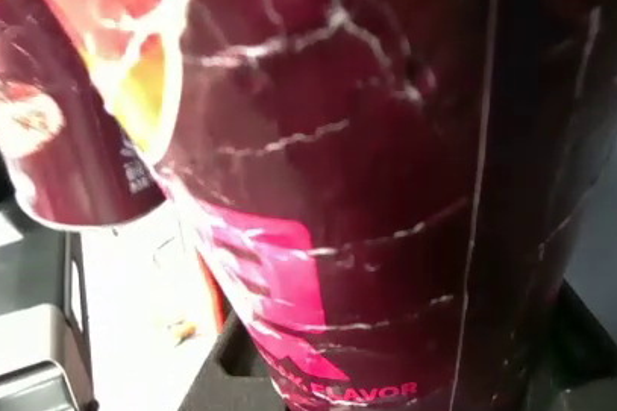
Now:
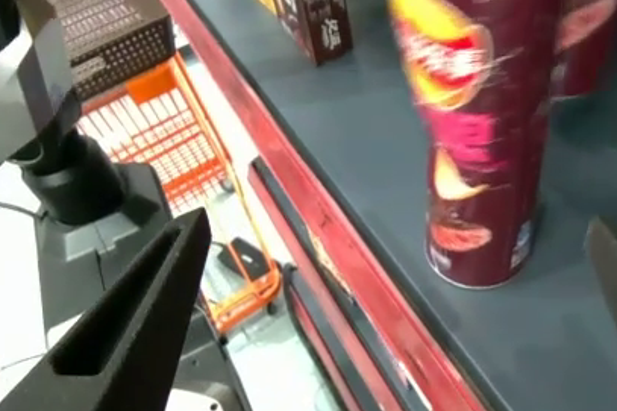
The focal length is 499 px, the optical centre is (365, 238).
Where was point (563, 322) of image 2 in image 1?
out of view
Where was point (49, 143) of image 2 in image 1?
out of view
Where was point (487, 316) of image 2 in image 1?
out of view
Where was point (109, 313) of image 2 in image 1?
on the gripper
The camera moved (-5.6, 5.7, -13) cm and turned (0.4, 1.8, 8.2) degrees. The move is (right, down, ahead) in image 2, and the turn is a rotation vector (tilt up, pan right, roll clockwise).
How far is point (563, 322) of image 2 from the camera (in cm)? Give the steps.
Match in image 1: out of view, so can't triangulate
Depth by eye ~ 28.9 cm
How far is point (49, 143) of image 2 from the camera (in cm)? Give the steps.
Match in image 1: out of view, so can't triangulate
Depth by eye ~ 46.9 cm
